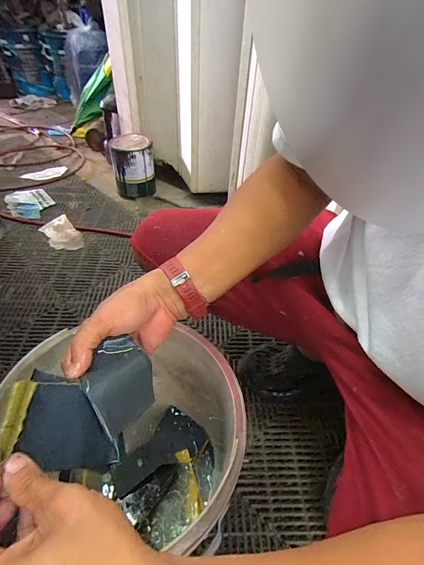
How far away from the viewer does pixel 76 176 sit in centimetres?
138.1

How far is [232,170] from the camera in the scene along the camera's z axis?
3.282ft

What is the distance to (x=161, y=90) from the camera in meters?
1.25

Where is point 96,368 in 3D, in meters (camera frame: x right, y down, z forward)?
(-0.116, 0.086, 0.313)

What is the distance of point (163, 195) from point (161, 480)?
1041 mm

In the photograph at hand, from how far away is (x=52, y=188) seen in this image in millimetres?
1270

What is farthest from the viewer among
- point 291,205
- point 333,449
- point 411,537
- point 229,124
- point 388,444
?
point 229,124

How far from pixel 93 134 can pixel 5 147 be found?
16.77 inches

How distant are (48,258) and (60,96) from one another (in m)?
1.66

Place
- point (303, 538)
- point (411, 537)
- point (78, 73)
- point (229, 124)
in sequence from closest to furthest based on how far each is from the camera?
point (411, 537)
point (303, 538)
point (229, 124)
point (78, 73)

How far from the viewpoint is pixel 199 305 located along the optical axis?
0.36 m

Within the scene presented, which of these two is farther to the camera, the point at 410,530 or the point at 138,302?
the point at 138,302

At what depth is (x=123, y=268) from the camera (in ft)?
3.21

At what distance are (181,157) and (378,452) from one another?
47.32 inches

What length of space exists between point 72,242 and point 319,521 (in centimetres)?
98.8

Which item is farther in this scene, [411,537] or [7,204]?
[7,204]

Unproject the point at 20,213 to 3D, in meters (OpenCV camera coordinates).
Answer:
(-0.685, -0.247, 1.115)

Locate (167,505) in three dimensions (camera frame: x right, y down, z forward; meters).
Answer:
(-0.074, 0.374, 0.522)

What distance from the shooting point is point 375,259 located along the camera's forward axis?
27.6cm

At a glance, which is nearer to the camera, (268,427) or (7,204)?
(268,427)

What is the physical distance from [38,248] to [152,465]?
0.79m

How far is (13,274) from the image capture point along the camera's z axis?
92.8 cm

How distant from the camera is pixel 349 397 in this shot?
0.37 meters
